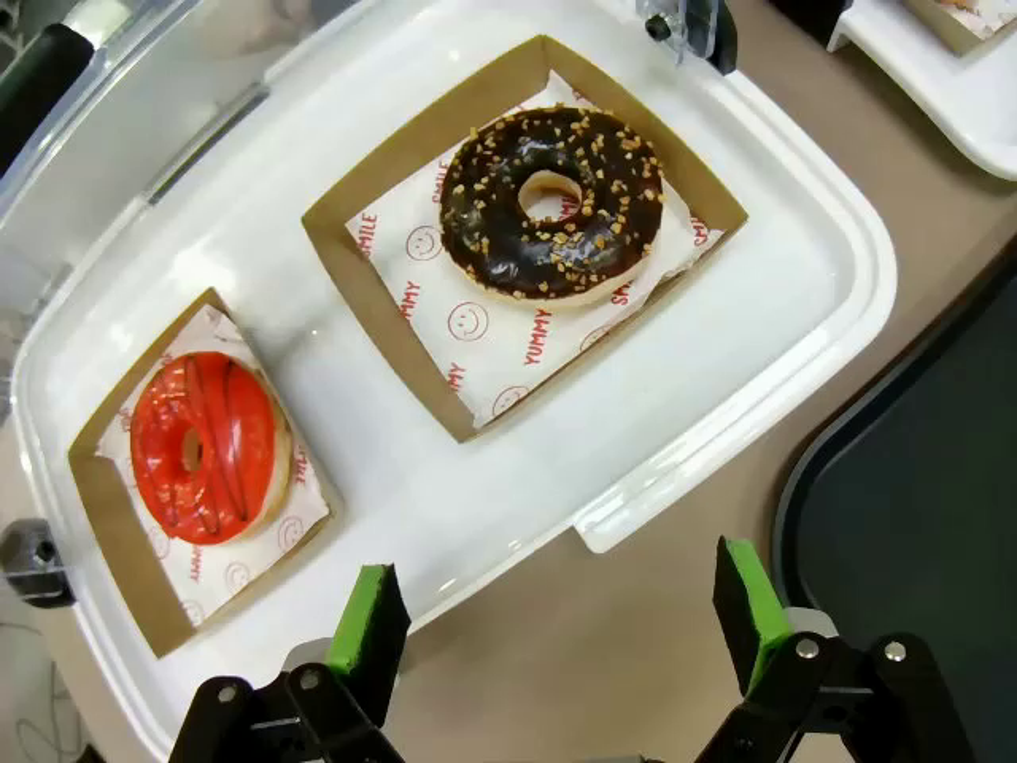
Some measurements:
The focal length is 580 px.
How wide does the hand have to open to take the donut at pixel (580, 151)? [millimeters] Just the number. 90
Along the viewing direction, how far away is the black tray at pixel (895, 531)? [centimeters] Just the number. 20.5
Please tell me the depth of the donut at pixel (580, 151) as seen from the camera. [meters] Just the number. 0.220
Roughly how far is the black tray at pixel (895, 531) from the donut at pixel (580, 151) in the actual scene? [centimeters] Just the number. 21.0
